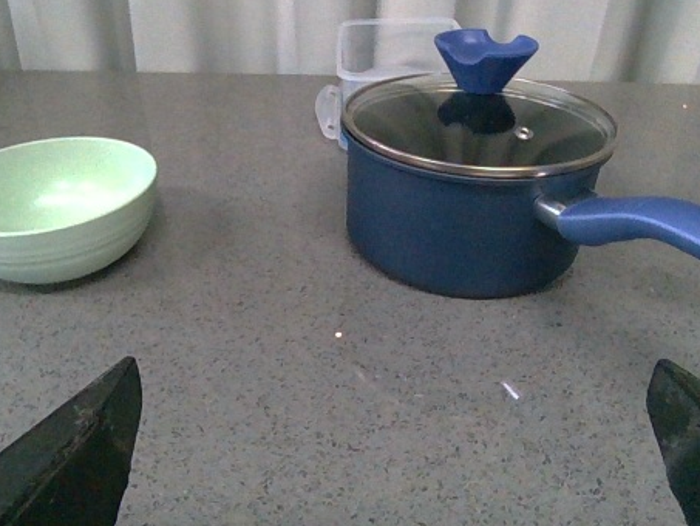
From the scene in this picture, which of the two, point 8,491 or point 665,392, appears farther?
point 665,392

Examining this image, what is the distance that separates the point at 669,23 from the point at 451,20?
0.274 m

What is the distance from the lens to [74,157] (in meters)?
0.432

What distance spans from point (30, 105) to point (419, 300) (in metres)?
0.526

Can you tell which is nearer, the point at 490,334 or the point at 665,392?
the point at 665,392

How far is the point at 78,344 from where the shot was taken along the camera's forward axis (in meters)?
0.334

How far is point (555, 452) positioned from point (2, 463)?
0.833 feet

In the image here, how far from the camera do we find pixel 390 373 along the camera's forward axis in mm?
321

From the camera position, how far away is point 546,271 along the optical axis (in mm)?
371

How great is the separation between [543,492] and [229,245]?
0.254 m

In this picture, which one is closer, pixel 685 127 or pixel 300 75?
pixel 685 127

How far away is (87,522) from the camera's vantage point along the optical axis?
0.273 ft

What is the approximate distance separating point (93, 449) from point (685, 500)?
8.6 cm

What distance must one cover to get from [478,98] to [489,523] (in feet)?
0.773

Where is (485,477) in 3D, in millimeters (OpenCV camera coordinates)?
(58, 92, 269)

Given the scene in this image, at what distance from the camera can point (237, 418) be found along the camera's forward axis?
0.959ft

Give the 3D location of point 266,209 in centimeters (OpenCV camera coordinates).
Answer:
(-6.4, -4.1, 46.8)

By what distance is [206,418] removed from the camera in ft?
0.958

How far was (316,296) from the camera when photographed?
0.375 meters

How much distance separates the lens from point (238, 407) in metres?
0.298

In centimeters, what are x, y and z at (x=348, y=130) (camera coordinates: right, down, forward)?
(-0.1, -8.0, 37.1)

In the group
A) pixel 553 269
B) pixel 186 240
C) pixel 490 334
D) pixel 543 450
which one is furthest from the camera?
pixel 186 240

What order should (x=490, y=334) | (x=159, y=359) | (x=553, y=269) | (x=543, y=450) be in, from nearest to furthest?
(x=543, y=450)
(x=159, y=359)
(x=490, y=334)
(x=553, y=269)
